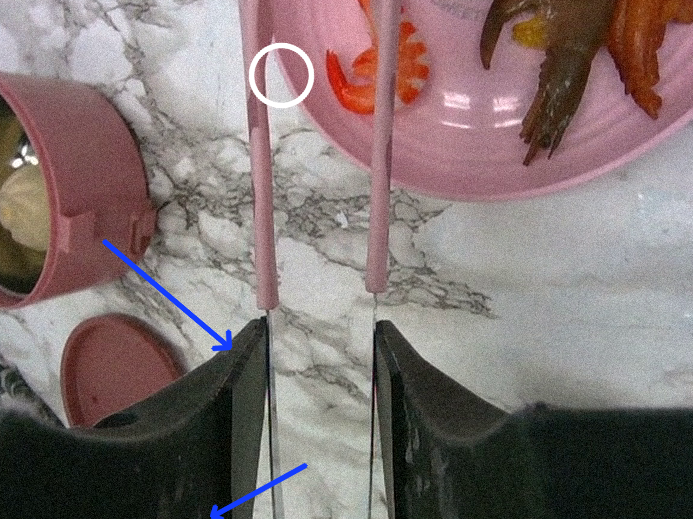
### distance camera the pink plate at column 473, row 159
209 mm

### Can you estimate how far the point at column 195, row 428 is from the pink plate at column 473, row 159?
176 mm

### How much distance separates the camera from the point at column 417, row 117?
218 mm

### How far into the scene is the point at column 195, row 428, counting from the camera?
68 mm

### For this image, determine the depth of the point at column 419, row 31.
211 mm

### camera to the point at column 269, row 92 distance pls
256 mm

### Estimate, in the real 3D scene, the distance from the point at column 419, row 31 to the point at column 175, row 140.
162 mm

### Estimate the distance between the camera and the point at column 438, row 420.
71 mm

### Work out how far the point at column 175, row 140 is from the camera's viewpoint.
291 mm

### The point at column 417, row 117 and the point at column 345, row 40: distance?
52 mm

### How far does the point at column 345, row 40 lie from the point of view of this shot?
225 mm

